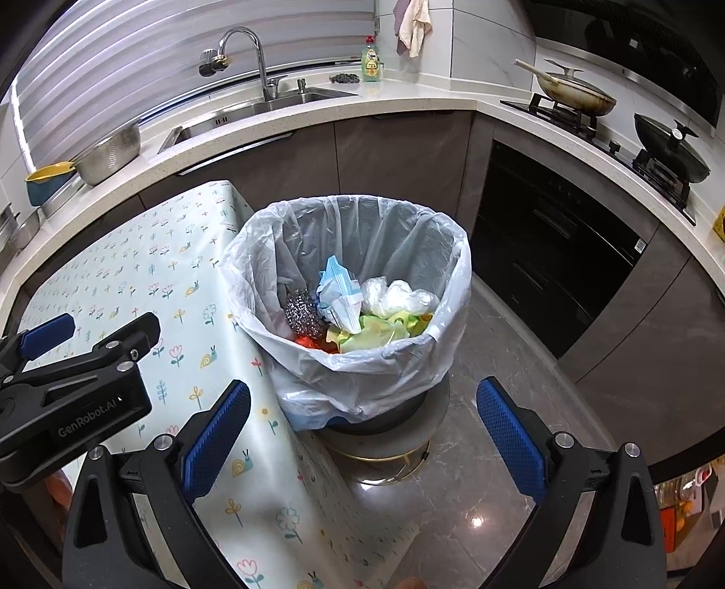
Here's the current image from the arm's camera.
<question>camera to the spot at (240, 265) distance pls
(in centimeters)</question>
<answer>25.7 cm</answer>
<question>How far into the scene is the spot at (216, 192), counting from the camera in centimeters?</question>
<answer>41.6 cm</answer>
<question>Which is the closer of the two, the spot at (201, 403) or the spot at (422, 301)?</question>
<answer>The spot at (201, 403)</answer>
<question>need distance the spot at (201, 403) to the spot at (216, 192)
(in centimeters)</question>
<answer>38.1 cm</answer>
<question>Find the distance between the spot at (388, 250) and the camera. (in centimeters)</question>
<answer>39.9 cm</answer>
<question>What's the camera depth reading for the spot at (260, 358) in centimeters?</question>
<answer>22.5 cm</answer>
<question>Is the spot at (509, 278) more than 210 cm from where the picture was taken?</question>
<answer>No</answer>
